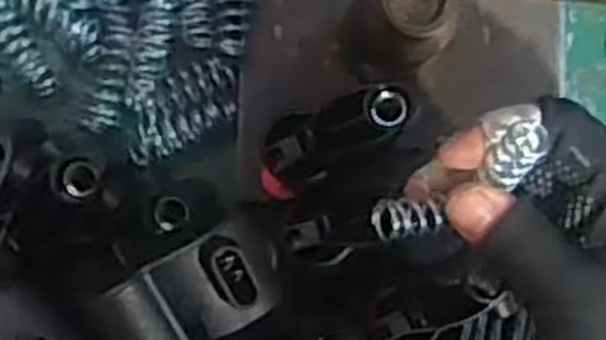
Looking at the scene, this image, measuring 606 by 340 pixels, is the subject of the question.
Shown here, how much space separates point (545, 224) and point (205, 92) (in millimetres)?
165

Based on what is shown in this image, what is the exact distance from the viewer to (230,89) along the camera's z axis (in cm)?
41.9

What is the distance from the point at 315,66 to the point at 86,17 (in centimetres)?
9.7

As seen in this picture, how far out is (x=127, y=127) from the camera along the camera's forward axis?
0.417m

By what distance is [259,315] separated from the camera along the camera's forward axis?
353 mm

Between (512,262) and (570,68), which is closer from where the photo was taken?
(512,262)

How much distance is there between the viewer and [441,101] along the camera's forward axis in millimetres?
425

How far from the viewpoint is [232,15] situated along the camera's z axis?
0.421 meters

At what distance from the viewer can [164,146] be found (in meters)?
0.417

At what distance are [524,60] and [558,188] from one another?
124 millimetres

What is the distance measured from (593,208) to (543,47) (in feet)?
0.438

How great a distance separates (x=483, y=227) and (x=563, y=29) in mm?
155

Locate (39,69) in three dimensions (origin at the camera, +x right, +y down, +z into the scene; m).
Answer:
(-0.110, -0.042, 0.418)

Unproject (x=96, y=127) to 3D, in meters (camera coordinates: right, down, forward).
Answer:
(-0.087, -0.018, 0.417)

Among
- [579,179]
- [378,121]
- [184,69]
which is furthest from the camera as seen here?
[184,69]

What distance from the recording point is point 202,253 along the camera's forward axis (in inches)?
13.09

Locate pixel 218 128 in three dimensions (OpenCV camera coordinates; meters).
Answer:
(-0.036, -0.018, 0.417)

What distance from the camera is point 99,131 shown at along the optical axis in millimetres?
417

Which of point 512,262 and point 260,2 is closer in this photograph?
point 512,262

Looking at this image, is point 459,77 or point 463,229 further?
point 459,77

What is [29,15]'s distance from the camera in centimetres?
41.3

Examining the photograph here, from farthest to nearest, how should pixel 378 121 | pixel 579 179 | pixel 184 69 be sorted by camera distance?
pixel 184 69, pixel 378 121, pixel 579 179

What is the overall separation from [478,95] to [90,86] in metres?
0.168
